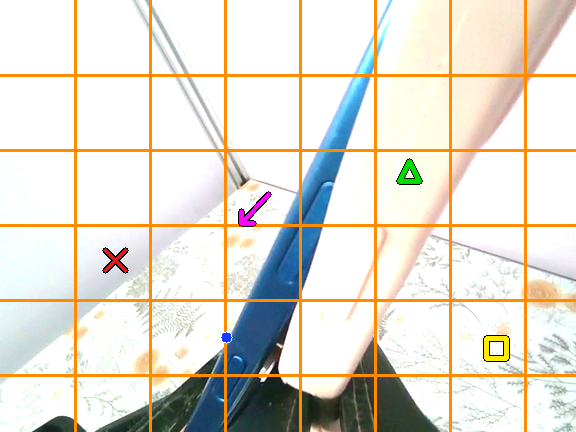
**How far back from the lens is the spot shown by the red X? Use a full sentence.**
The spot shown by the red X sits 77.3cm from the camera.

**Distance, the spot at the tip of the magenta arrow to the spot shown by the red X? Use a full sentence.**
Taking depth into account, the spot at the tip of the magenta arrow and the spot shown by the red X are 25.4cm apart.

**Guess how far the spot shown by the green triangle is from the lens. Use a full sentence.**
From the look of it, the spot shown by the green triangle is 4.1cm from the camera.

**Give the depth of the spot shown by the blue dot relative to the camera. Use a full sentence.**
From the viewpoint of this photo, the spot shown by the blue dot is 54.6cm away.

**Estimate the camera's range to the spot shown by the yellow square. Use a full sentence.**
The estimated depth of the spot shown by the yellow square from the camera is 39.0cm.

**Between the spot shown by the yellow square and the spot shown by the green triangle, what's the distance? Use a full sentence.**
Going straight from the spot shown by the yellow square to the spot shown by the green triangle covers 43.3cm.

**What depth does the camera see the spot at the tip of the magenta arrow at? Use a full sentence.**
The z-distance from the camera to the spot at the tip of the magenta arrow is 74.6cm.

